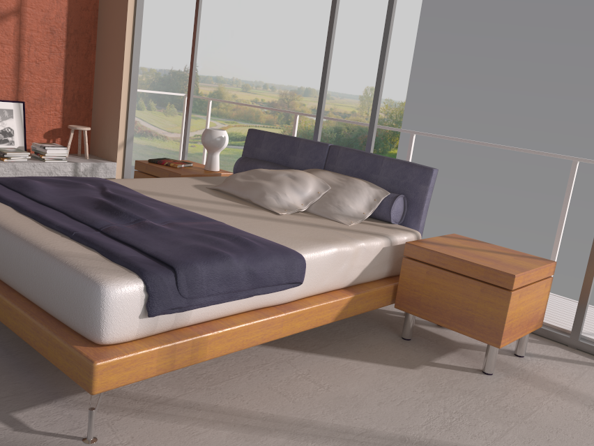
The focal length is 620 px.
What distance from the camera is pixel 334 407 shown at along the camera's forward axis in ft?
8.80

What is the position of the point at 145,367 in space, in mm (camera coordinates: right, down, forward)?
(-566, 539, 2292)

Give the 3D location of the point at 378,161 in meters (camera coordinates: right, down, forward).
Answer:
(0.54, -0.41, 4.11)

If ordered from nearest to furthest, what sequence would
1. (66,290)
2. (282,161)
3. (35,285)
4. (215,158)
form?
(66,290) → (35,285) → (282,161) → (215,158)

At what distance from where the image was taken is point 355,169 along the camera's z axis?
4.22 meters

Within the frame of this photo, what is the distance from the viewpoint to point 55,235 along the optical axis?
8.66 feet

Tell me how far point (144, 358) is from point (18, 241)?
2.60 ft

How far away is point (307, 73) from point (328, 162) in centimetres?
1986

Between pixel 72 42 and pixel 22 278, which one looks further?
pixel 72 42

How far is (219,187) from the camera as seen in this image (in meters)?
4.14

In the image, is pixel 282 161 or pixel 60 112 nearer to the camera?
pixel 282 161

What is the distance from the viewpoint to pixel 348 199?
12.6 ft

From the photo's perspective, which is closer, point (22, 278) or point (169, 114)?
point (22, 278)

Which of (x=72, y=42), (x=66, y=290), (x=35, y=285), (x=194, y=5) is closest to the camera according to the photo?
(x=66, y=290)

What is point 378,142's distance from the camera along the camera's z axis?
24573mm

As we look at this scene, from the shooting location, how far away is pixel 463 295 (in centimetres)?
324

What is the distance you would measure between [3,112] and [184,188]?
3236mm

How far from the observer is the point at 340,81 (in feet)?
78.0

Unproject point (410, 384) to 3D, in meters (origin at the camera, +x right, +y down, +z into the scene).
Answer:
(0.54, 0.78, 3.00)

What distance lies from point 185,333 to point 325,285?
91cm

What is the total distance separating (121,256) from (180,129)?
848 inches

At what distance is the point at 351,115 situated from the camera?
24157mm

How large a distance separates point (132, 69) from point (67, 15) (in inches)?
35.4
